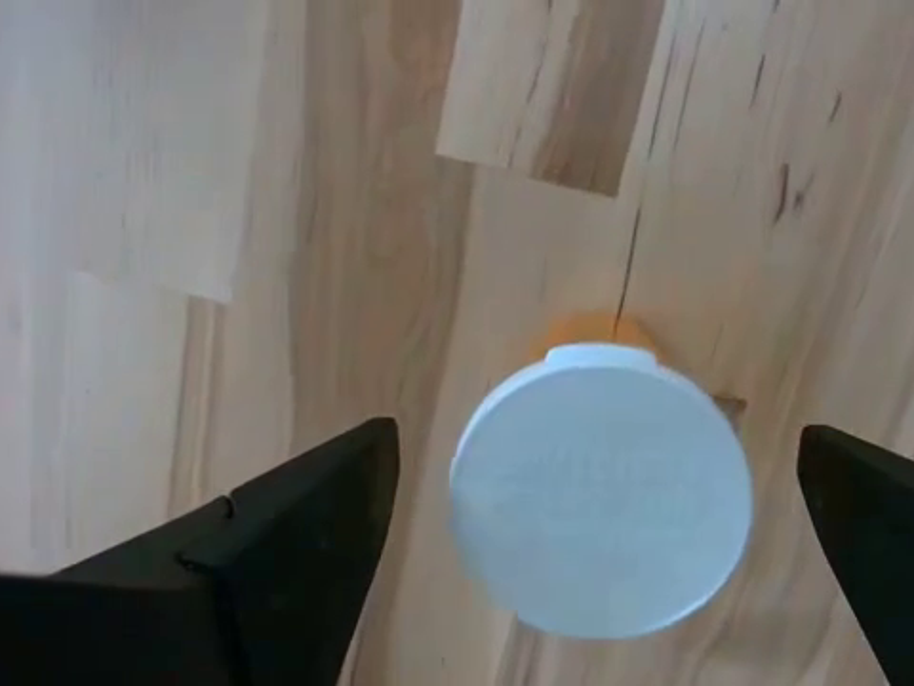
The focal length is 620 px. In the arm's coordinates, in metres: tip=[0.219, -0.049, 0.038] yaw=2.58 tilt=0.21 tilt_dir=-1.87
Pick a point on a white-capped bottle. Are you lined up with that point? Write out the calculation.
White-capped bottle: at (602, 500)
Where the gripper would land: (609, 456)
Gap right in the image: about -0.001 m
Gap up in the image: about 0.000 m
Image right, in the arm's axes = (cos(yaw), sin(yaw)) = (cos(2.58), sin(2.58)) = (-0.846, 0.533)
Image up, in the arm's axes = (-sin(yaw), cos(yaw)) = (-0.533, -0.846)
Move = gap right * image right + gap up * image up = -0.001 * (-0.846, 0.533) + 0.000 * (-0.533, -0.846) = (0.001, -0.001) m
New position = tip + move = (0.219, -0.049) + (0.001, -0.001) = (0.220, -0.050) m
Length of the move = sqrt(0.001^2 + (-0.001)^2) = 0.001 m
Lined up (within 0.02 m)? 0.001 < 0.02, so yes
